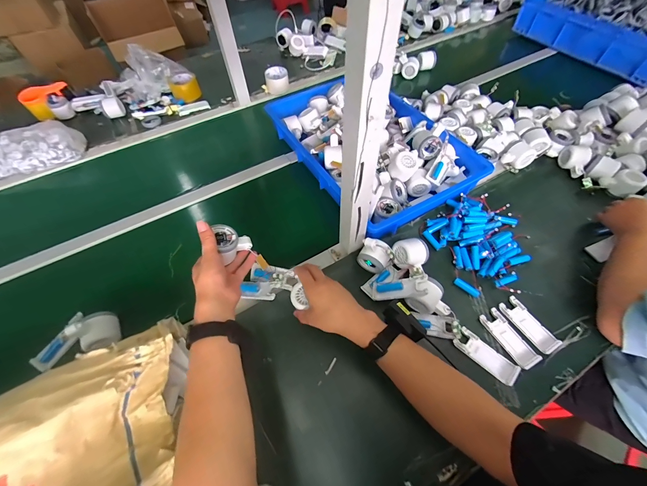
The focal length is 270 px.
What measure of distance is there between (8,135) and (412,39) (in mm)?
1559

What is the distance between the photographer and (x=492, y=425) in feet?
1.126

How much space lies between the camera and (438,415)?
377 millimetres

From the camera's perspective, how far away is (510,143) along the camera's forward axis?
28.86 inches

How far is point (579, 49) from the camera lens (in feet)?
3.513

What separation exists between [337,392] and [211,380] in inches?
16.00

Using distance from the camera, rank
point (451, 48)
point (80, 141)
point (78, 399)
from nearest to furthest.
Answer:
point (78, 399) → point (80, 141) → point (451, 48)

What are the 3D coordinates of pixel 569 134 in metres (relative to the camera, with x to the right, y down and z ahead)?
(0.670, -0.296, 0.748)

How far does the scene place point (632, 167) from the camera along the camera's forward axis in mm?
673

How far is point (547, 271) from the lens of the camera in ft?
1.924

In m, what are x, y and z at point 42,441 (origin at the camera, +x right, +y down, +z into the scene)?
(-0.320, 0.225, 0.312)

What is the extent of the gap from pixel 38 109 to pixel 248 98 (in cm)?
74.0

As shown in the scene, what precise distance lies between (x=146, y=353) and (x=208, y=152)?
80.8cm

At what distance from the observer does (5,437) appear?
0.980ft

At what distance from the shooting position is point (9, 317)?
0.863 meters

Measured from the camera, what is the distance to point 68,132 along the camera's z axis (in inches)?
32.78

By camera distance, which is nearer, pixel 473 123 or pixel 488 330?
pixel 488 330

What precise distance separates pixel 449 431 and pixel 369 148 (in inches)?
15.76

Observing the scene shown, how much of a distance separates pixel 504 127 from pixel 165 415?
1.018 metres

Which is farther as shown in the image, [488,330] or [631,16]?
[631,16]

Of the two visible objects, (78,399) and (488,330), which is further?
(488,330)

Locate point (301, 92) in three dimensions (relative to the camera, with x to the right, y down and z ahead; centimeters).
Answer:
(-6.9, -46.9, 85.4)

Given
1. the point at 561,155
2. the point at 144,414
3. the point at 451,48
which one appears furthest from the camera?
the point at 451,48
